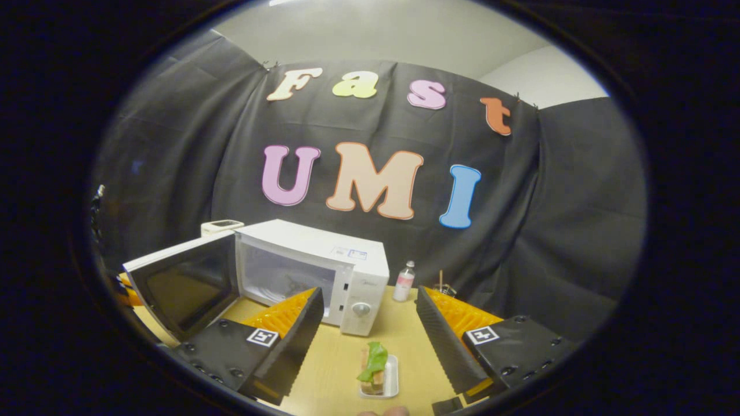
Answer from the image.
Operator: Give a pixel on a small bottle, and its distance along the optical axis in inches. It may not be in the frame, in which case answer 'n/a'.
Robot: (404, 280), 25.9 inches
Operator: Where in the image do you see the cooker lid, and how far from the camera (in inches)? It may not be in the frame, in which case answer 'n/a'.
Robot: n/a
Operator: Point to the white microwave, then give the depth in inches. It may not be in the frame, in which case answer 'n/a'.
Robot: (314, 251), 16.9 inches
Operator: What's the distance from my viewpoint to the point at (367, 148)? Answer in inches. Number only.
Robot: 30.7
